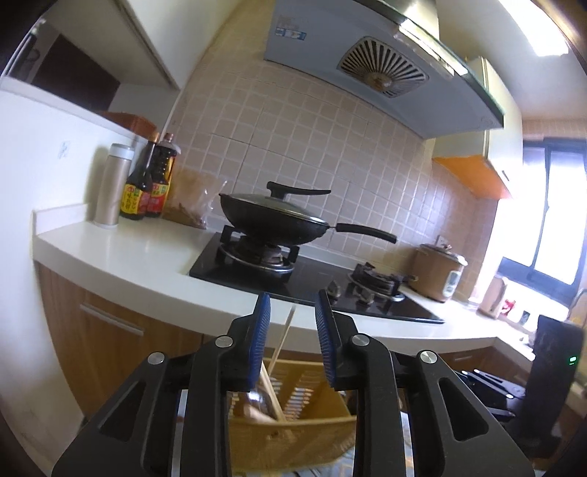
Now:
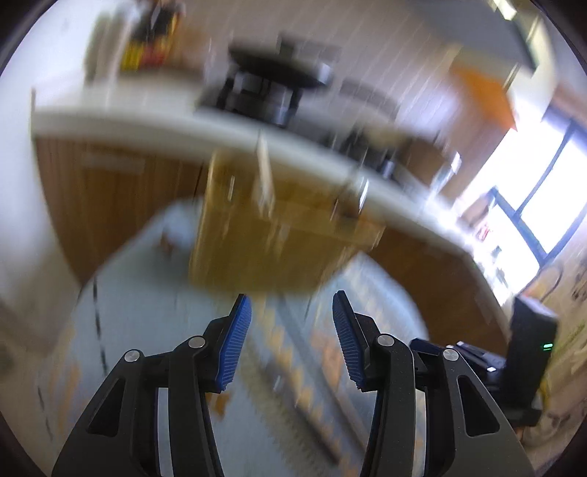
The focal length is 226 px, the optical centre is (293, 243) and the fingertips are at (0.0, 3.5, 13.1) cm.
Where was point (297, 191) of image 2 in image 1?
[302, 371]
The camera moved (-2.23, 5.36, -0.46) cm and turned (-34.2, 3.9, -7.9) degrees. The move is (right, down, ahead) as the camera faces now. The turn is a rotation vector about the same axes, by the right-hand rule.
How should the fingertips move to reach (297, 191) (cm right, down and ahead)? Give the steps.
In image 1: (302, 371)
Lens distortion: too large to triangulate
Depth by eye ≈ 25.4 cm
Right of the camera = (x - centre x) · depth / focal length = (297 - 293) · 25.4 / 226 = 0.4 cm
Down from the camera = (y - centre y) · depth / focal length = (191 - 243) · 25.4 / 226 = -5.8 cm
From the fingertips = (right, down, depth) - fingertips = (0.4, -5.8, 25.4) - (0.0, 3.5, 13.1) = (0.4, -9.3, 12.3) cm
Between the fingers? no
